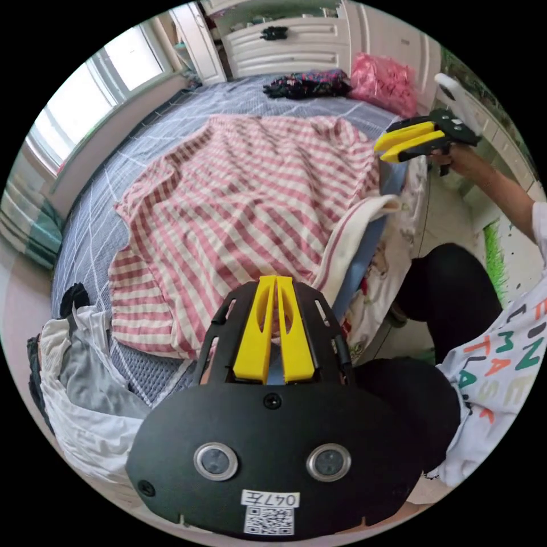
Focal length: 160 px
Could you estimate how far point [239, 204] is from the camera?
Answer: 25.2 centimetres.
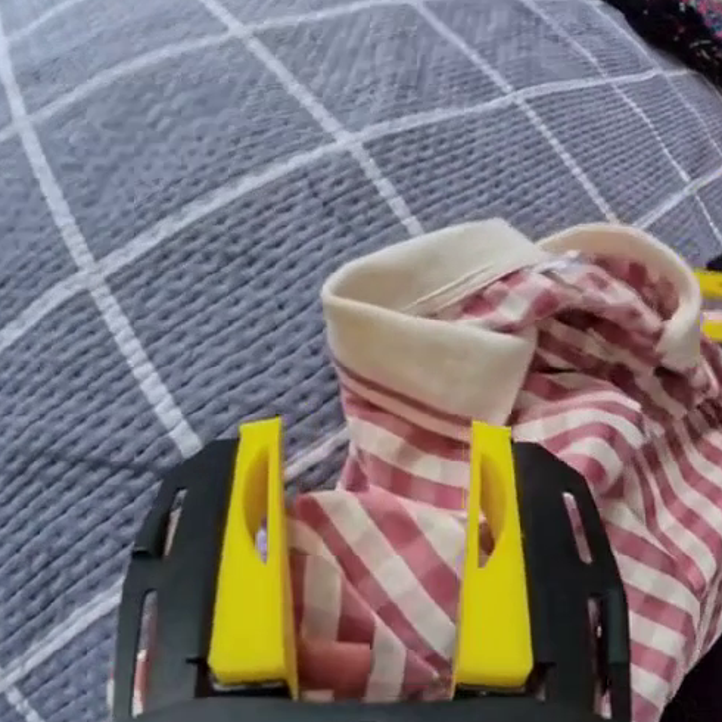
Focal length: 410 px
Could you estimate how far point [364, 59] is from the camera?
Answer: 29.9 centimetres.
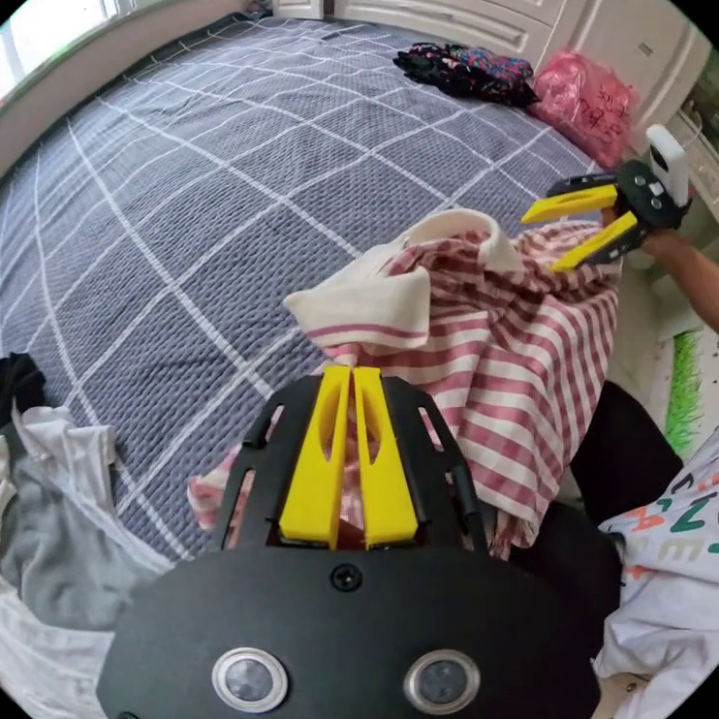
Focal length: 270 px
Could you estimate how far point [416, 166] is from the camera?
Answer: 37.4 centimetres.
